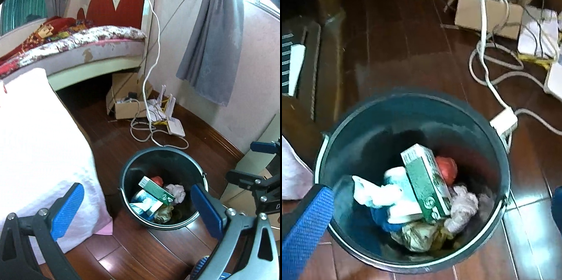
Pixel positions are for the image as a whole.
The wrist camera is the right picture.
### Tell me the width of the green box at (428,183) in the real world. (Unit: cm) Answer in a sentence.
The width across the green box at (428,183) works out to 5.5 cm.

### How far off is the dark round trash bin at (413,99) from the green box at (428,183) (cm)? Answer in a sentence.
The dark round trash bin at (413,99) lies at a distance from the green box at (428,183) of about 14.0 cm.

### I'm wondering how far the crumpled tissue at (464,207) is from the red scrap at (448,166). (Unit: cm) Answer in a sentence.
The 3D distance between the red scrap at (448,166) and the crumpled tissue at (464,207) comes to 9.0 cm.

